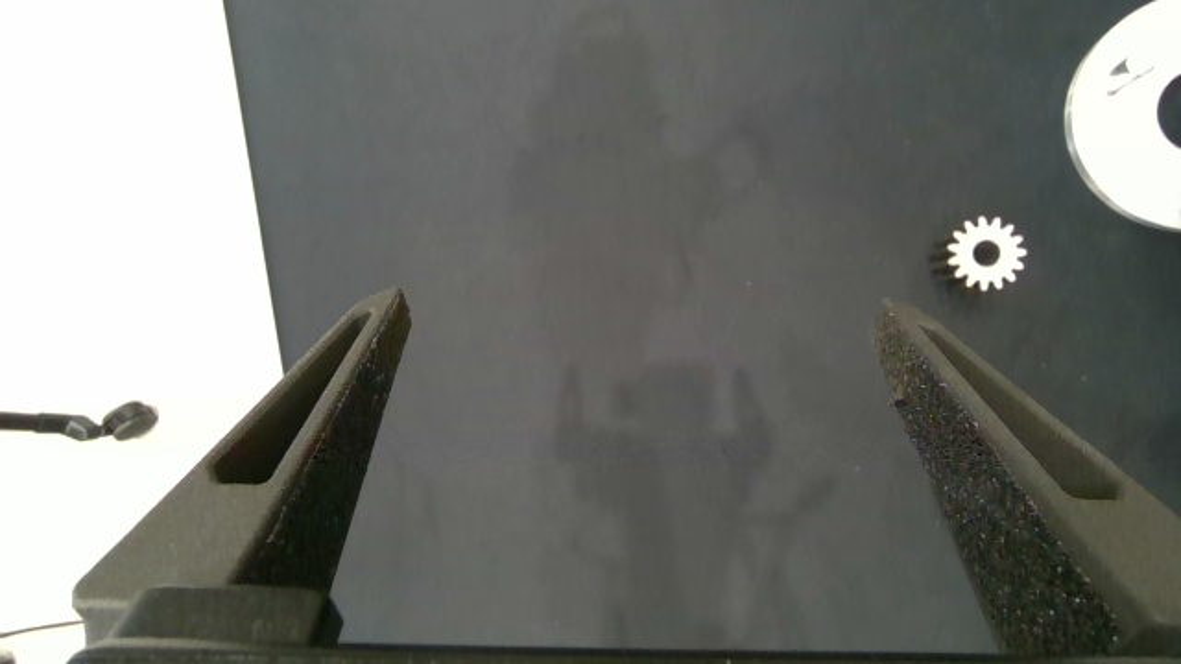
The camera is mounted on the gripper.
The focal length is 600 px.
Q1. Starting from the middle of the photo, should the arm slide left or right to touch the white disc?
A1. Right.

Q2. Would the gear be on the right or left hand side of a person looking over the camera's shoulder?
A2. Right.

